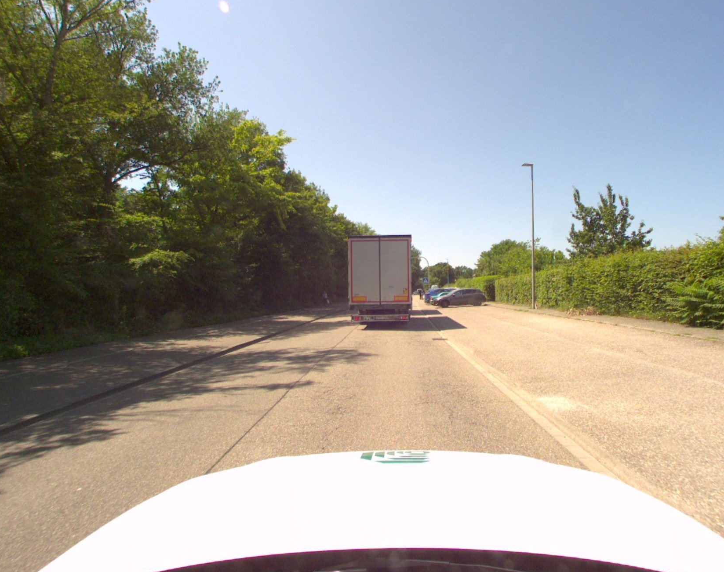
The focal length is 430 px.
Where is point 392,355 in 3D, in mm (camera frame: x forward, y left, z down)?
(10119, -761, 1631)

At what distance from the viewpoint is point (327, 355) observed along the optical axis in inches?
404

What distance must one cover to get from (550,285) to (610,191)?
5.79 m

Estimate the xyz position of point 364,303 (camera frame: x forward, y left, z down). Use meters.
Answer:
(16.79, -0.14, 0.66)

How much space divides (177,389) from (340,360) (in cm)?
329

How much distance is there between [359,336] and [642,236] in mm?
16941

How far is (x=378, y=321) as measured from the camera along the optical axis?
55.8ft

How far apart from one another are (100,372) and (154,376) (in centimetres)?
106

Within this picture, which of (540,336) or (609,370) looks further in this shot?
(540,336)

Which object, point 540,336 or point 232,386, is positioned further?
point 540,336

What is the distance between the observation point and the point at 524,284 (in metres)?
28.9

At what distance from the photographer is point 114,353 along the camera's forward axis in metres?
11.5

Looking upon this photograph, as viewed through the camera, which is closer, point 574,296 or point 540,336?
point 540,336

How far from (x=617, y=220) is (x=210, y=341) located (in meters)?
20.9

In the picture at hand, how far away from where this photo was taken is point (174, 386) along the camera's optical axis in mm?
7496

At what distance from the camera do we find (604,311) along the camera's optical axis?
56.4ft

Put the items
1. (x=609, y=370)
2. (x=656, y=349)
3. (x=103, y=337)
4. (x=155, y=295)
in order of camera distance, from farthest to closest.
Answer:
(x=155, y=295), (x=103, y=337), (x=656, y=349), (x=609, y=370)

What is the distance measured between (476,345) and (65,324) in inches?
527

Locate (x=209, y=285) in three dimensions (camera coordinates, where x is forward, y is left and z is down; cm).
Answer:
(2259, 780, -1)

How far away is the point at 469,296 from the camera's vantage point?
34.1m

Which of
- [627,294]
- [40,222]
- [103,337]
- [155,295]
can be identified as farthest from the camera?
[155,295]

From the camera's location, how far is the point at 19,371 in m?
8.96

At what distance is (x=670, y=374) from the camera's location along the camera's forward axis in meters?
6.43
